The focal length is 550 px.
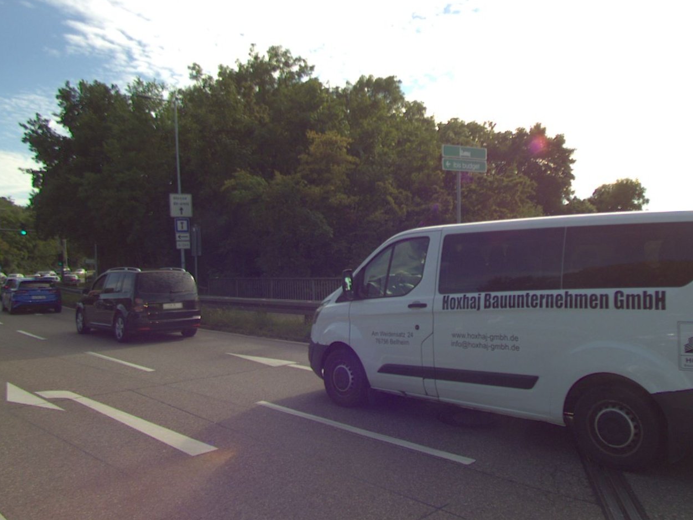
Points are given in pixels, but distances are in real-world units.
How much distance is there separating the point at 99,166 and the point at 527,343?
31.8 meters

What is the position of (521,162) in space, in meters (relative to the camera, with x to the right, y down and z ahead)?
(17.16, -9.23, 53.53)

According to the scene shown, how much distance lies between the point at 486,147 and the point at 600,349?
6.28 meters

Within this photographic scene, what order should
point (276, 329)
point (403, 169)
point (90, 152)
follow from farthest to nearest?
1. point (90, 152)
2. point (403, 169)
3. point (276, 329)

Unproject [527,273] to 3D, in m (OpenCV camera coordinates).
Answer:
(1.53, 0.11, 4.60)

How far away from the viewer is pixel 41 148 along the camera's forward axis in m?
35.7

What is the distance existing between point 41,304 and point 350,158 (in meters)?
13.2

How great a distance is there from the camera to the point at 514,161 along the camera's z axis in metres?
54.2

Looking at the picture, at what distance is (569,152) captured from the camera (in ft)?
168

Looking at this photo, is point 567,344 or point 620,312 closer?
point 620,312

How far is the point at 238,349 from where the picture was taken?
1105 cm

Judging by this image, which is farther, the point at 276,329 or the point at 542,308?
the point at 276,329

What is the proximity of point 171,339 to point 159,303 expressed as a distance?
1.44 meters

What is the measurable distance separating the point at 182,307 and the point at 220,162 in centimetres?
1403

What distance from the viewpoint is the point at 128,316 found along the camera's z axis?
12.3 m

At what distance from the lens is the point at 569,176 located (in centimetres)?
5067

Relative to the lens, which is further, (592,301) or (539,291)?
(539,291)

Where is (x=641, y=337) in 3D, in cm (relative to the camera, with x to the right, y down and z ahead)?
(212, 54, 386)

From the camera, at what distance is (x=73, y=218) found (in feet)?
103

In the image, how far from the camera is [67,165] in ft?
118

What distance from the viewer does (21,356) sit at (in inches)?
424

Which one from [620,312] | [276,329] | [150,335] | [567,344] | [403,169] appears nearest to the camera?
[620,312]

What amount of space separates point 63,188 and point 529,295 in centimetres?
3260
